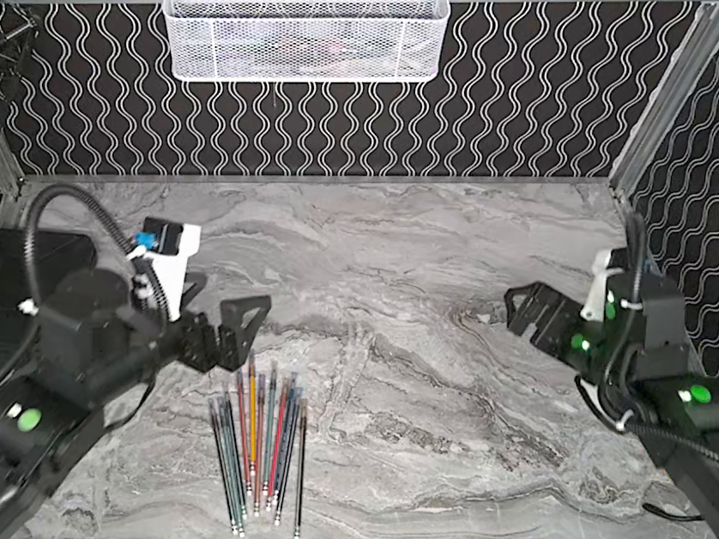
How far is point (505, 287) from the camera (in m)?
1.078
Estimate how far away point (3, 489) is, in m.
0.462
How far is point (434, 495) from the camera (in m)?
0.865
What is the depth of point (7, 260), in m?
1.036
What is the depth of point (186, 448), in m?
0.904
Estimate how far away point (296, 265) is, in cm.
109.7
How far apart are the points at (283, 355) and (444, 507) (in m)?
0.313
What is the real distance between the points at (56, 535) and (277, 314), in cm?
44.7
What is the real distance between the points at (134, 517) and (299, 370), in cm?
30.9
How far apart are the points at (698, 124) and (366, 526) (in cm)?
83.5
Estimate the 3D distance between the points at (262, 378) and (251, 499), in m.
0.178
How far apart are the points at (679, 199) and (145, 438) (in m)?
0.961
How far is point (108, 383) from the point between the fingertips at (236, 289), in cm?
18.8
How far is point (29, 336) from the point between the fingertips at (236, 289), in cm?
23.6
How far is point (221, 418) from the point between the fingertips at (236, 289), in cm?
31.0
